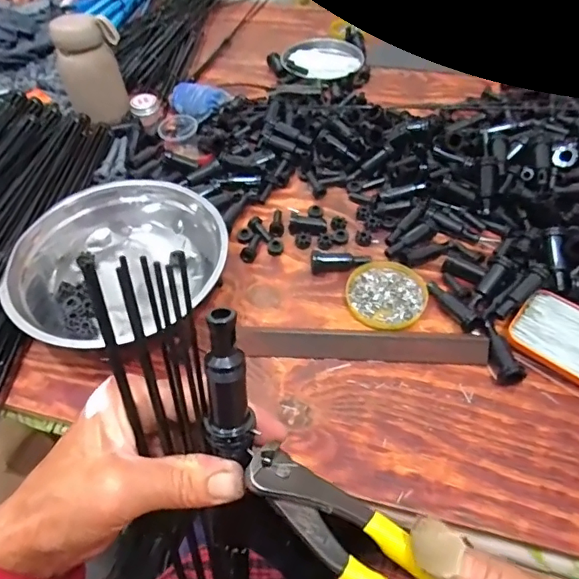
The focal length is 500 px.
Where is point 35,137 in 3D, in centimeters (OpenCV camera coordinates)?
(-31.5, -18.9, 62.1)

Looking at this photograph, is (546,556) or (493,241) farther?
(493,241)

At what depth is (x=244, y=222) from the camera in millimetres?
615

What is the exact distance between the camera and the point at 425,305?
1.719 ft

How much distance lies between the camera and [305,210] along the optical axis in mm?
638

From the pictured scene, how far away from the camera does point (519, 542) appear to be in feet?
1.299

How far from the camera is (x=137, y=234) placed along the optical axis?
0.585 meters

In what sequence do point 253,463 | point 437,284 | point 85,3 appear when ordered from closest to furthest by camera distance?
point 253,463 → point 437,284 → point 85,3

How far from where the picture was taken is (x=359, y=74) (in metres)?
0.833

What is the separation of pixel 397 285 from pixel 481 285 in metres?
0.086

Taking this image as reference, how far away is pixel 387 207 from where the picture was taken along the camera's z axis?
0.604 metres

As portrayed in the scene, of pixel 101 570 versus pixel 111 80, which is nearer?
pixel 111 80

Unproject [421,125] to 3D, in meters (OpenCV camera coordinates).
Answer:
(0.173, -0.215, 0.658)

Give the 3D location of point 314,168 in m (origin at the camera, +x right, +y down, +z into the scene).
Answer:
(0.033, -0.160, 0.662)

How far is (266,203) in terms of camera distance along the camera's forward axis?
2.118 feet

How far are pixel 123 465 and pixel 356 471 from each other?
0.247 m

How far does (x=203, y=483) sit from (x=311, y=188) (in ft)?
1.585

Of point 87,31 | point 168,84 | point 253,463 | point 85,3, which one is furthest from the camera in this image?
point 85,3

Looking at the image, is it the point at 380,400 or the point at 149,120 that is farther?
the point at 149,120

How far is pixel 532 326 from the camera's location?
49.5cm

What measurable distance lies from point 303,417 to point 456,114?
52.8cm

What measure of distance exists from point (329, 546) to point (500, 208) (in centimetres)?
47.9

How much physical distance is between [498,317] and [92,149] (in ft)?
1.796
